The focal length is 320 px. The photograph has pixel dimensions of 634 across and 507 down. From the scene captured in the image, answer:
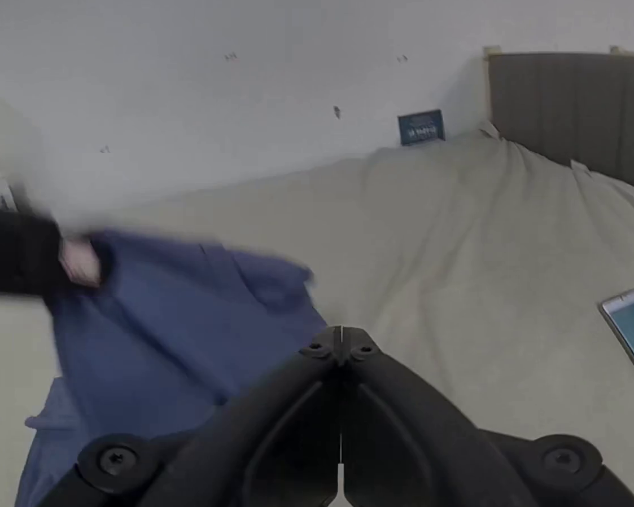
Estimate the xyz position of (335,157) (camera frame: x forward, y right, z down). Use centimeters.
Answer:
(116.5, 6.9, -36.1)

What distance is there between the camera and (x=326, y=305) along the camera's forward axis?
0.49 m

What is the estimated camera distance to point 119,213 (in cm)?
114.6

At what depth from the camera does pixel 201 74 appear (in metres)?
0.99

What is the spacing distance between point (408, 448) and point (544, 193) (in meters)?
0.69

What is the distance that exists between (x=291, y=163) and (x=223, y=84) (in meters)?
0.40

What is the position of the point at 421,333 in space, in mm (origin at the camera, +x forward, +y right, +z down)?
(396, 132, 107)

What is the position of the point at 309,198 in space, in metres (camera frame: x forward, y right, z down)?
(0.860, -0.022, -0.147)

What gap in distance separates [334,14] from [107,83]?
93.7 cm

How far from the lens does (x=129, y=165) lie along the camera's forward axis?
45.85 inches

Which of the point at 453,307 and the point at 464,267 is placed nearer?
the point at 453,307

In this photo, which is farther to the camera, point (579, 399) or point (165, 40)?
point (165, 40)

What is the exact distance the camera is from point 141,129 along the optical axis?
3.582 ft

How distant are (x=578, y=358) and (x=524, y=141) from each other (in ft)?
2.58

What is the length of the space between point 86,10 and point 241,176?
99.4 cm

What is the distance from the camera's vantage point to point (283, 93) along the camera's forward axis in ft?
3.41

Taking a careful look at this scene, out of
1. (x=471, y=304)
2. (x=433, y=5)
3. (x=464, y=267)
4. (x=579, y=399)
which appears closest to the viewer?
(x=579, y=399)

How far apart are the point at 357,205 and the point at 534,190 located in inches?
16.08

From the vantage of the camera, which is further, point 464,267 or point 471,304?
point 464,267

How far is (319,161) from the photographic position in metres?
1.17

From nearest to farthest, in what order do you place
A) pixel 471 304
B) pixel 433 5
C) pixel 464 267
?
1. pixel 471 304
2. pixel 464 267
3. pixel 433 5

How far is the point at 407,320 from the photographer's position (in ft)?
1.38

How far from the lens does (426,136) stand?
1.12 metres
